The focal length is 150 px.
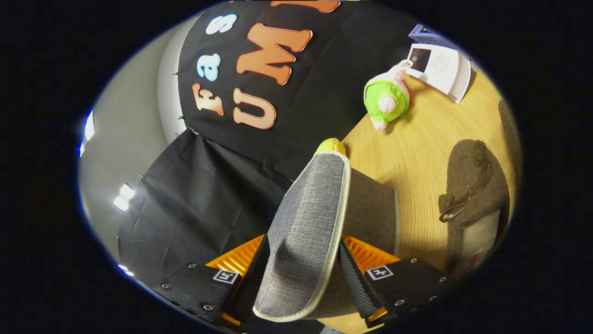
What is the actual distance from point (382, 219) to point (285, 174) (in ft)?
3.191

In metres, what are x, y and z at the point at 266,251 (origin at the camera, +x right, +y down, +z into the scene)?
(-0.031, 0.081, 0.118)

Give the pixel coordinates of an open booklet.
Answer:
[440,65]

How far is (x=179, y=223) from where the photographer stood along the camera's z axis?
70.5 centimetres

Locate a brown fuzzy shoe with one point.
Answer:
(473, 176)

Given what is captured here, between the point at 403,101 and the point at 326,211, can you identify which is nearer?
the point at 326,211

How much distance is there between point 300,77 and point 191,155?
3.498 feet

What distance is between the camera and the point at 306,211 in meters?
0.133

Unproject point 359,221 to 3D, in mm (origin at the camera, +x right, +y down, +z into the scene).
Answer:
(70, 66, 161)

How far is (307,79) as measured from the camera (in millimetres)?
538

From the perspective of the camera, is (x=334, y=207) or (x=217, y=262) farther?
(x=334, y=207)

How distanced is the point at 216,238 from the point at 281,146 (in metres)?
0.798

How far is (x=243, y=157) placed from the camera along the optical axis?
3.667 ft

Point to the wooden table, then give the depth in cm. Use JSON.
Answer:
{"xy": [408, 152], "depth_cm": 24.9}

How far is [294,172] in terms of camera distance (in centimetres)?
110.0

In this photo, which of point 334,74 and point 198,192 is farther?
point 198,192

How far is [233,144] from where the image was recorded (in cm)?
110.7

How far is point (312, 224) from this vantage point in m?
0.125

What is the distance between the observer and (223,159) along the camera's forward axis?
42.33 inches

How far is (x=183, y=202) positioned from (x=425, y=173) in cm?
120.7
